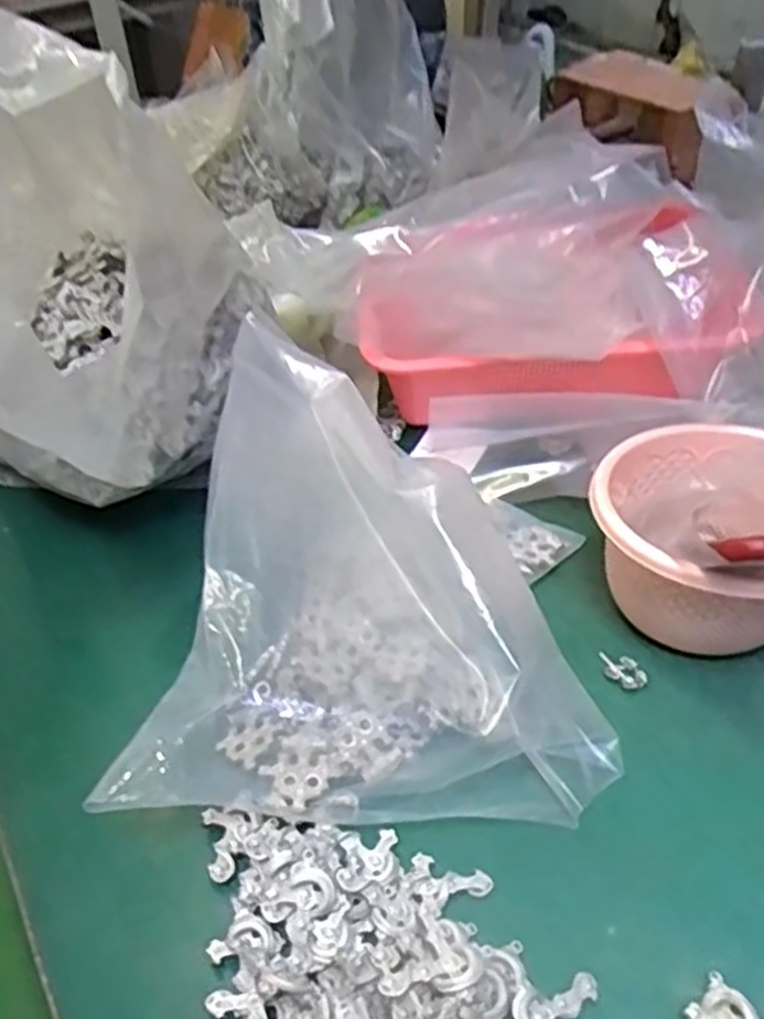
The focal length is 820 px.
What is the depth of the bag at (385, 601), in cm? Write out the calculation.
Endpoints: (105, 772), (622, 772)
Real size ≈ 30.8 cm
Size in the image = 622 - 105 = 517 px
Distance = focal length · real size / size in the image = 820 · 30.8 / 517 = 48.9 cm
